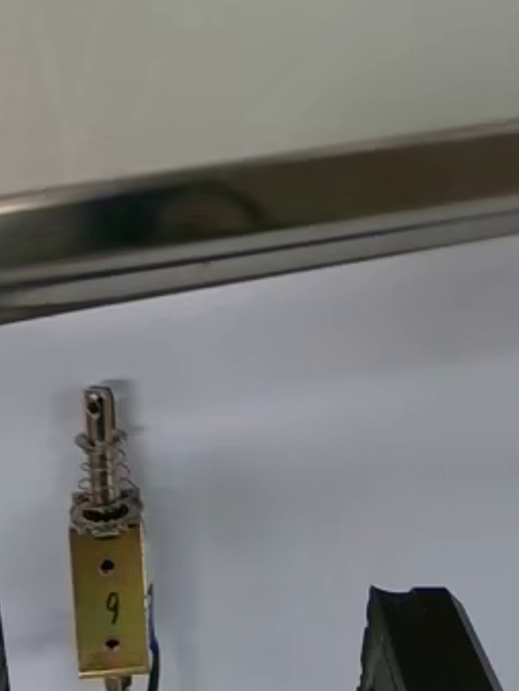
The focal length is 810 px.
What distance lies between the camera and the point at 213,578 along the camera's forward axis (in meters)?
0.17

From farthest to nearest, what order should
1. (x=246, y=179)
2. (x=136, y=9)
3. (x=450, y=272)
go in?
(x=450, y=272) > (x=136, y=9) > (x=246, y=179)

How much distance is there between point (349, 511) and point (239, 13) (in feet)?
0.34

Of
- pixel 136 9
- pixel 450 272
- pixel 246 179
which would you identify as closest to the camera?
pixel 246 179

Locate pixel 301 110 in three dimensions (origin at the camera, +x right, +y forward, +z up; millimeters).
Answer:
(8, 154, 46)

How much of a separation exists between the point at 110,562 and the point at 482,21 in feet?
0.41

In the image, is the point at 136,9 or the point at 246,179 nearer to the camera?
the point at 246,179

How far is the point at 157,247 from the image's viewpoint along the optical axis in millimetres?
124

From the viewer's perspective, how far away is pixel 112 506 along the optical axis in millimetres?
155

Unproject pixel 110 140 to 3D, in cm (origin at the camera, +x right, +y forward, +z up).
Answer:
(-2.8, 14.9, 3.9)

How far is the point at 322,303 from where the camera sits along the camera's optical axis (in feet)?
0.53

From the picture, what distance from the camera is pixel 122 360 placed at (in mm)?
158

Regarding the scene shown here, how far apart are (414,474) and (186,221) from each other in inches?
3.22

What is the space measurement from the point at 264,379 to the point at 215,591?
4.6 centimetres

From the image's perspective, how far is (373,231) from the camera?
0.483 feet

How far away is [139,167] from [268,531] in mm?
79

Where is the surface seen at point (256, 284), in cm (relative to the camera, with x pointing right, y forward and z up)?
(-0.1, 15.9, 1.2)

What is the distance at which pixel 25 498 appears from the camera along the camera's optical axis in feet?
0.53

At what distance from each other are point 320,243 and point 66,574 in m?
0.08

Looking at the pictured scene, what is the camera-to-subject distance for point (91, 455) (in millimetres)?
155

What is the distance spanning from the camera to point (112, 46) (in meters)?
0.14

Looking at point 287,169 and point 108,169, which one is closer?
point 287,169

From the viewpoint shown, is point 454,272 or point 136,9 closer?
point 136,9
